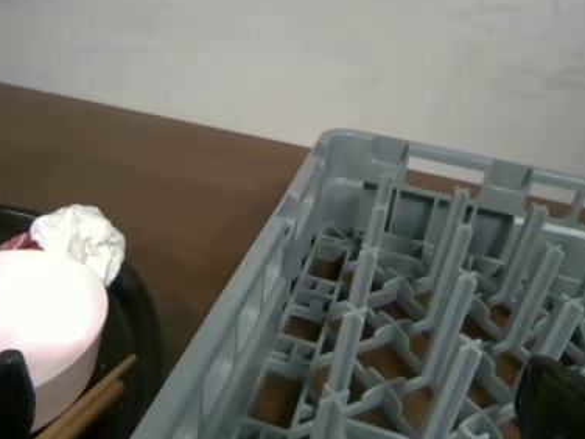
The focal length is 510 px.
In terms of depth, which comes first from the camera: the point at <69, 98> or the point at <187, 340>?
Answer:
The point at <187, 340>.
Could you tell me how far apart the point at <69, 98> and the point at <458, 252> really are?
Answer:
Approx. 59.5 cm.
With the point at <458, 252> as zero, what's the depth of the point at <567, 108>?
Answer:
Approx. 22.4 cm.
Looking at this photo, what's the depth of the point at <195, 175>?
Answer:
Approx. 54.4 cm.
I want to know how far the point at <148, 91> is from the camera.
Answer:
Approx. 66.8 cm.
